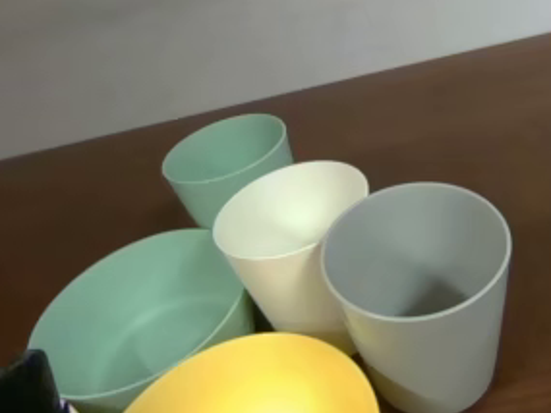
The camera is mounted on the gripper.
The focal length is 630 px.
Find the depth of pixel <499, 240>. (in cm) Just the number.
23.7
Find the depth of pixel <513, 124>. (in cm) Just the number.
44.9
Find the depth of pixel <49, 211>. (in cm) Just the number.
59.4
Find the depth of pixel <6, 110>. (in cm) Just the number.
71.1
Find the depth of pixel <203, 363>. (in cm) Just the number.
29.3
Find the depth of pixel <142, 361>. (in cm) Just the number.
37.9
